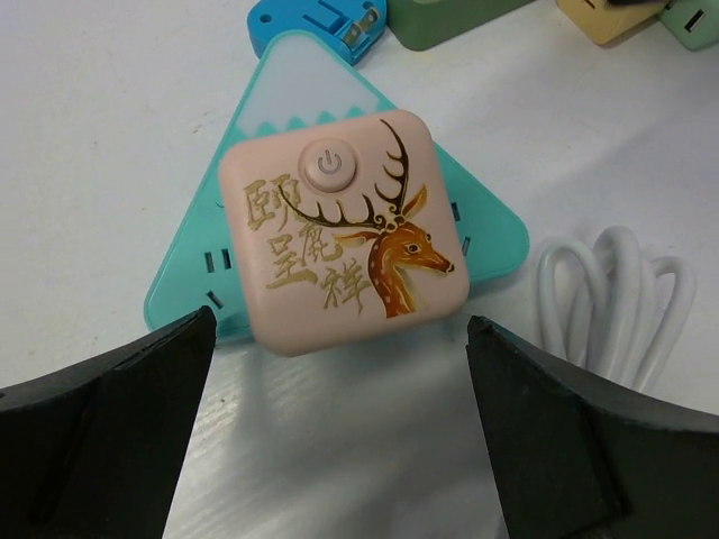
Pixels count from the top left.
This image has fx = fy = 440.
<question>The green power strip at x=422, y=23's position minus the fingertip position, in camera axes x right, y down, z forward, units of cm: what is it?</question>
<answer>3.9, -14.5, 7.3</answer>
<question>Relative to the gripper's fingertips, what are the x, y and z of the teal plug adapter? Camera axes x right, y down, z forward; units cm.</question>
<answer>18.6, -15.5, 8.7</answer>
